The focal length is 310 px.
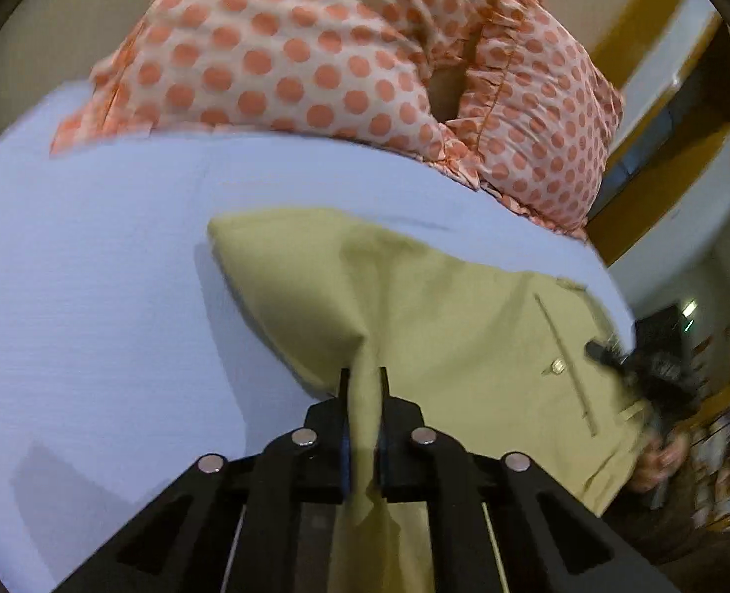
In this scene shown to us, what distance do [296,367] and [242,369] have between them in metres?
0.026

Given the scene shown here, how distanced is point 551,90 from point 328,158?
0.379 meters

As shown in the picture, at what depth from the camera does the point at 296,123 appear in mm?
264

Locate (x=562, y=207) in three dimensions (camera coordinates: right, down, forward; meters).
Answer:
(0.367, -0.167, 0.461)

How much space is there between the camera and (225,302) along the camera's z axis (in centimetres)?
15.0

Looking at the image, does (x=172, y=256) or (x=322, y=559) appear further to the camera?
(x=172, y=256)

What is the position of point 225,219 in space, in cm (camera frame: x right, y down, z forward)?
(-7.9, -4.4, 15.6)

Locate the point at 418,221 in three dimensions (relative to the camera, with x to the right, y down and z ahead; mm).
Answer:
(50, -71, 276)

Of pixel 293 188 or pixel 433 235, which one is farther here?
pixel 433 235

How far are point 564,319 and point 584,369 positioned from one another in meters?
0.055

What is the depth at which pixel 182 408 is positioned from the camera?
0.364 ft

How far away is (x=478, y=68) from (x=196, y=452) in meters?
0.574

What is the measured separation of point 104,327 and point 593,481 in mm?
344

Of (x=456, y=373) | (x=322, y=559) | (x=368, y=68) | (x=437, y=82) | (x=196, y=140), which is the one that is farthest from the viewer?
(x=437, y=82)

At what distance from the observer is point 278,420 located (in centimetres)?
12.9

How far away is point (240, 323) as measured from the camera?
0.484 feet

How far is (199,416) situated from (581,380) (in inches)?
11.18

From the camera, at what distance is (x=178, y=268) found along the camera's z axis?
14.7 centimetres

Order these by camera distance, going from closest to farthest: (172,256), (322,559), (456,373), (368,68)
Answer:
(322,559) → (172,256) → (456,373) → (368,68)

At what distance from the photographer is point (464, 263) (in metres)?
0.236

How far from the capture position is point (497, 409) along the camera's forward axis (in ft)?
0.558

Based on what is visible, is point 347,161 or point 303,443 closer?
point 303,443

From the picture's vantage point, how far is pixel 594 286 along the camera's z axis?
0.463 meters
